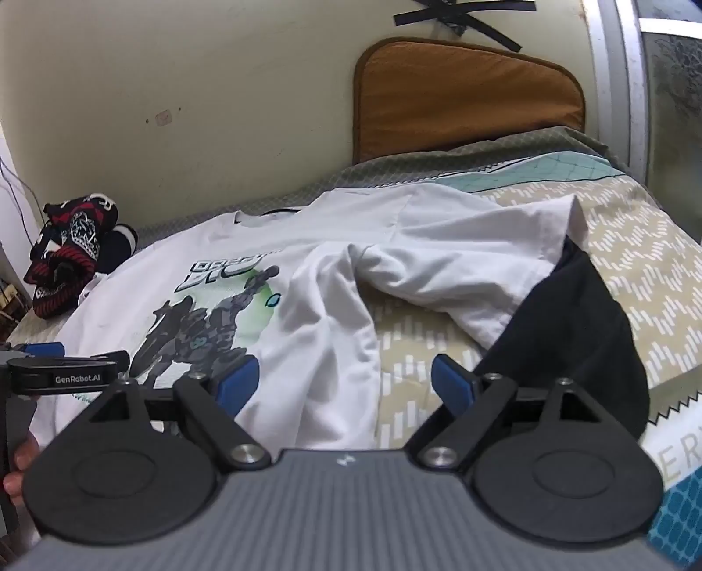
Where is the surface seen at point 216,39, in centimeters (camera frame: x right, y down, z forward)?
(-22.1, -42.6, 43.0)

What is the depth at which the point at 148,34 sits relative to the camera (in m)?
0.415

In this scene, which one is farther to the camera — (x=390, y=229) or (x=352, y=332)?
(x=390, y=229)

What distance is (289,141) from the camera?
54.0 centimetres

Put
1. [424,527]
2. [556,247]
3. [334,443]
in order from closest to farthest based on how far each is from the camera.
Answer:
[424,527], [334,443], [556,247]

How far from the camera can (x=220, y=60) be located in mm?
455

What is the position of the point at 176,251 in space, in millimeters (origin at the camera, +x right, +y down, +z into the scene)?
(-265, -50, 477)

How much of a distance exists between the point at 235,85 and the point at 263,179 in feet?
0.623

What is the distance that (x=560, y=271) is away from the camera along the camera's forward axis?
0.649 ft

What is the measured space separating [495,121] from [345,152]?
260 mm

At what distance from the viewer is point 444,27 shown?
0.378 metres

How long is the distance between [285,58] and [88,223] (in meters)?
0.446

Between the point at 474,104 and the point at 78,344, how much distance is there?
673mm

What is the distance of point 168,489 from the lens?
0.042 meters

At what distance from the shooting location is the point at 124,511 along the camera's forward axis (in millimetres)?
34

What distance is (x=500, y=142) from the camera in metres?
0.430

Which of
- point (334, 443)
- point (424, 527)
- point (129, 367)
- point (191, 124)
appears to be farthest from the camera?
point (191, 124)

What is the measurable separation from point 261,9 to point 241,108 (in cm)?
18.9

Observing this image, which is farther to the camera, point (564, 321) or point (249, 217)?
point (249, 217)

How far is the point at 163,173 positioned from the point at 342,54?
44.1 centimetres

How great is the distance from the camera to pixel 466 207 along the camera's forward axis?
12.99 inches

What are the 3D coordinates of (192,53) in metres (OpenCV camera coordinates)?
(-0.274, -0.417, 0.447)
